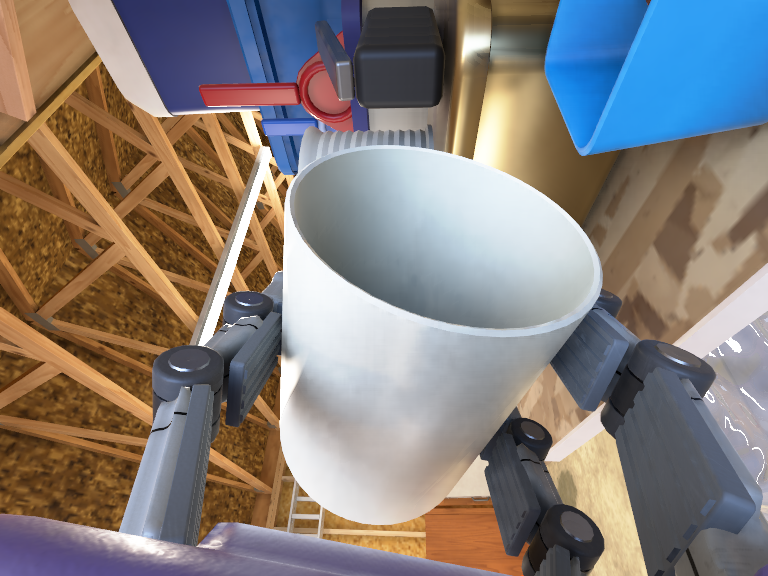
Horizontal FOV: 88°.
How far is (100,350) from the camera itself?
289.7 cm

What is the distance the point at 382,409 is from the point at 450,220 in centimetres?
7.8

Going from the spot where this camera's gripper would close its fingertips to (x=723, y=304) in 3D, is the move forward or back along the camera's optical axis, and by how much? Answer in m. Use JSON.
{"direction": "forward", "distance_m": 0.027}

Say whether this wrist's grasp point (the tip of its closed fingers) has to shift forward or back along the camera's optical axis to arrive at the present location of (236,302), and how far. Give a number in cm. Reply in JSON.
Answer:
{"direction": "back", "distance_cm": 2.4}

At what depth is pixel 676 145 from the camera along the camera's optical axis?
0.666 feet

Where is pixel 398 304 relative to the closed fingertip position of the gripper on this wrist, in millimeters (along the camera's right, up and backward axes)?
(0, 11, -30)

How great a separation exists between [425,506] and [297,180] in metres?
0.116

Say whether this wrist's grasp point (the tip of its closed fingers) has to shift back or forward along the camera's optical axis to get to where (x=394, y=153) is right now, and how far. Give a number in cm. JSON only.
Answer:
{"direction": "back", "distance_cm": 1.9}

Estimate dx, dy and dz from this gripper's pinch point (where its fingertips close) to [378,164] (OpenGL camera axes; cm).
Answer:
(-0.8, 5.8, 1.8)

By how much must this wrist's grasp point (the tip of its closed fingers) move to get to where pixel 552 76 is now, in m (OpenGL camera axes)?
(0.075, 0.120, -0.044)

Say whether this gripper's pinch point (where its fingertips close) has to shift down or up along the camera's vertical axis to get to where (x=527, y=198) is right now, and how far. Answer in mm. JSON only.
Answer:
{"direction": "up", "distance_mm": 47}

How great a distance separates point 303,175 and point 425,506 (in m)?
0.116

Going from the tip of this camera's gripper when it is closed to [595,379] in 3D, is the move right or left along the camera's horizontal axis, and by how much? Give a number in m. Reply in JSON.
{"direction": "right", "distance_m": 0.044}

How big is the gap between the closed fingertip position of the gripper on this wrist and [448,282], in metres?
0.032

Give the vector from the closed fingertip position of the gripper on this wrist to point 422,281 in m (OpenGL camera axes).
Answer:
(0.010, 0.021, -0.019)

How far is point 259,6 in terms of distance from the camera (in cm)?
63.2

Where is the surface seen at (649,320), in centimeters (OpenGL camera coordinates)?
(15.0, -1.8, -22.5)

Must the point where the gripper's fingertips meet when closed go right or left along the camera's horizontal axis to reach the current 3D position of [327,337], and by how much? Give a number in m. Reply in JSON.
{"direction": "left", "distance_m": 0.018}

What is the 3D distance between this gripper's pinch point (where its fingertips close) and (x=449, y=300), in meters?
0.031

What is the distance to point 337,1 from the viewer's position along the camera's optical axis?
63.8cm
